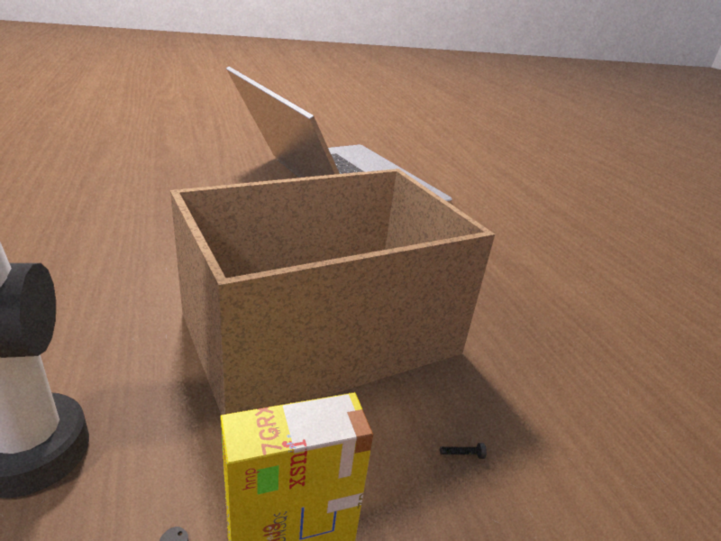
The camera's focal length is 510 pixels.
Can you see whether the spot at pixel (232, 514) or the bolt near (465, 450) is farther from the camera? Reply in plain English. The bolt near (465, 450) lies farther out.
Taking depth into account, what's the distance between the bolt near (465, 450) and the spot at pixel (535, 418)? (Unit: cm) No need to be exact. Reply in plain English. Estimated: 11 centimetres.
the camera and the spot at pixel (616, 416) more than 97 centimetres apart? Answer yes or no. no
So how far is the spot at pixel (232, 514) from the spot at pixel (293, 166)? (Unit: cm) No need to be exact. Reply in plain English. I'd say 84 centimetres.
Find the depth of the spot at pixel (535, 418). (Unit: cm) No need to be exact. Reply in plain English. 56 centimetres or so.
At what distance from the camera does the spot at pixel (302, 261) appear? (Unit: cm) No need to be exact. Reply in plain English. 69 centimetres or so.
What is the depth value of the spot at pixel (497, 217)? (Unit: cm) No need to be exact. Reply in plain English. Roughly 101 centimetres from the viewpoint.
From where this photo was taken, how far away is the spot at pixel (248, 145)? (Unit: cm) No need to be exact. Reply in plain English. Depth: 122 centimetres.
